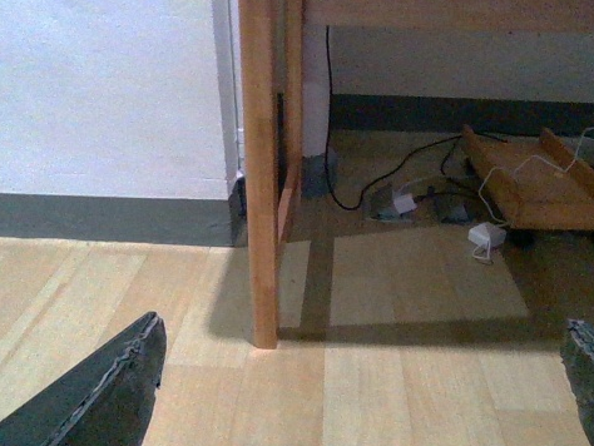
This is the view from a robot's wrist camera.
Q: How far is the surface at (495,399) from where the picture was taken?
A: ~27.6in
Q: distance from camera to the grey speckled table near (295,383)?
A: not in view
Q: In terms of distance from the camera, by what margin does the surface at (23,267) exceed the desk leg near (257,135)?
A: ~14.9in
